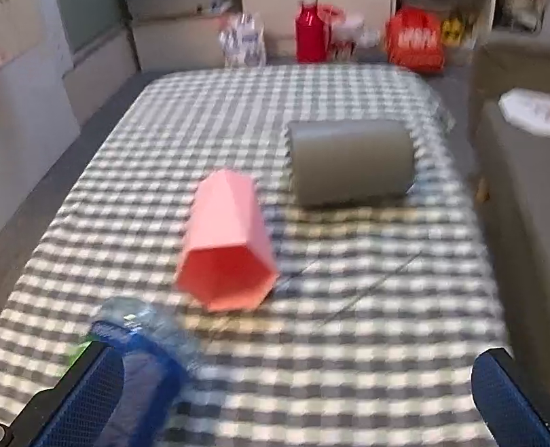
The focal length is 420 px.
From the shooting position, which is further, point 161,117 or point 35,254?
point 161,117

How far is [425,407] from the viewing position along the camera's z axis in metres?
0.22

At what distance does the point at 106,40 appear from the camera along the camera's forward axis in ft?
5.53

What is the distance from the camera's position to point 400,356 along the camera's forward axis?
24.6 centimetres

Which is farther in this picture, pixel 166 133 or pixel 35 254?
pixel 166 133

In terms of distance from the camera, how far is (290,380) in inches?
9.65

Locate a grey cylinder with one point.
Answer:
[352,161]

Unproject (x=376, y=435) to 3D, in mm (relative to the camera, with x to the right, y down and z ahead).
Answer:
(56, 121, 212)

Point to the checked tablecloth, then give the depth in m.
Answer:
(335, 416), 0.224 m

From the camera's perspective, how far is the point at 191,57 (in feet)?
6.23

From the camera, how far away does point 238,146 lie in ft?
1.44

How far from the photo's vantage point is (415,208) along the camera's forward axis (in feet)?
1.12

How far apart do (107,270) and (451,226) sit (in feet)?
0.94

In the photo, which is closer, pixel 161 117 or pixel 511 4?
pixel 161 117

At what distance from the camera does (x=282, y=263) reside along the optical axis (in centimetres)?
31.5

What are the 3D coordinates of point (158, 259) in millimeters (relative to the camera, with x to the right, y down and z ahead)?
(-94, 29, 330)

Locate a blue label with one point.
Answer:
[144,382]

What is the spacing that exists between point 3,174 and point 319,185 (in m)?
1.27

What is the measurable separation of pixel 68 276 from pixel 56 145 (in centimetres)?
132.7

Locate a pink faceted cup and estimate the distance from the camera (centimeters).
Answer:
(229,246), 25.2 centimeters

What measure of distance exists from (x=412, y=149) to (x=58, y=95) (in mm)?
1495
